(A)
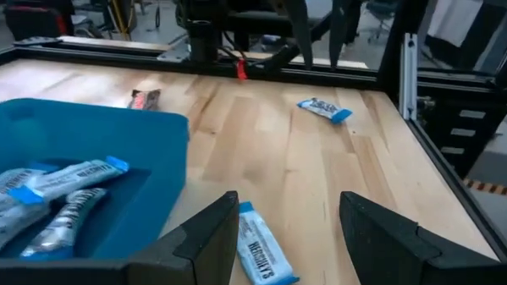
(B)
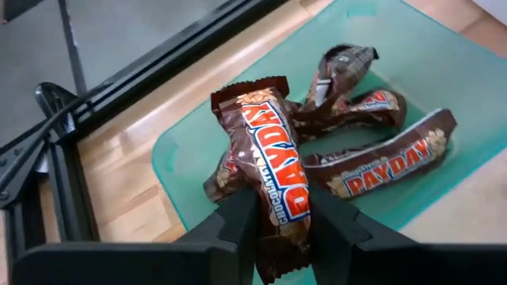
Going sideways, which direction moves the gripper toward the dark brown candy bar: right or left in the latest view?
Right
